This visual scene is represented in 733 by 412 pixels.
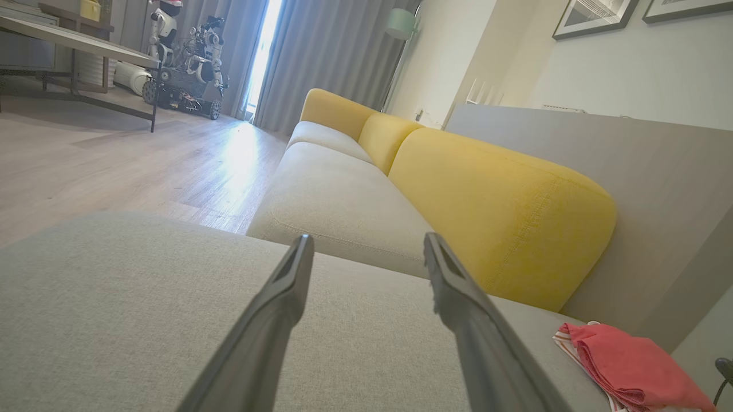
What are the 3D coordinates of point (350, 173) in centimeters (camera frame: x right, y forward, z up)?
(-6.8, 118.4, 19.2)

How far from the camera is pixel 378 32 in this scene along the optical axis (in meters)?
3.344

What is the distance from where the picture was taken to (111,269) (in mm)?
294

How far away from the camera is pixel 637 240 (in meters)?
0.708

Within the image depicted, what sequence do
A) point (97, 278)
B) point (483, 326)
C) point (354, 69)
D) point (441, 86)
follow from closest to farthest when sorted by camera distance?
point (483, 326) → point (97, 278) → point (441, 86) → point (354, 69)

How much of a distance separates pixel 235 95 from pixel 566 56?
325.5 centimetres

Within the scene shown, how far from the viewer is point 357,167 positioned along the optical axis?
52.91 inches

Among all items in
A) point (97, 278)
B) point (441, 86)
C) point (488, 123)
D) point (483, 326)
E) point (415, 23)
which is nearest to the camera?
point (483, 326)

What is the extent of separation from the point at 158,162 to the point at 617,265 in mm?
1985

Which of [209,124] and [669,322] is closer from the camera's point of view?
[669,322]

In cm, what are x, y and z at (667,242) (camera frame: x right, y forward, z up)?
(73.2, 64.6, -5.8)

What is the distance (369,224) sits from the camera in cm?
73.6

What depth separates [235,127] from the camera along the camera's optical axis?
2892 millimetres

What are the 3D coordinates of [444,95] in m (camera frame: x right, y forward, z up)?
(0.570, 2.029, 0.900)

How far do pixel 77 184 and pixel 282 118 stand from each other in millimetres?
2722

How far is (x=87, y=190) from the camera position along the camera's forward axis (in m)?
1.013

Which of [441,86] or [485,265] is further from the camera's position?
[441,86]

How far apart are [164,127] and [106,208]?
1.356 metres

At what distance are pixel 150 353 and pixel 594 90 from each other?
1.696m

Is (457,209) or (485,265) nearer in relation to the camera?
(485,265)

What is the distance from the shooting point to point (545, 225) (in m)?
0.680

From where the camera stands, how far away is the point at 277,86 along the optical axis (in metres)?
3.356

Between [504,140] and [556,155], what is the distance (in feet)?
1.091
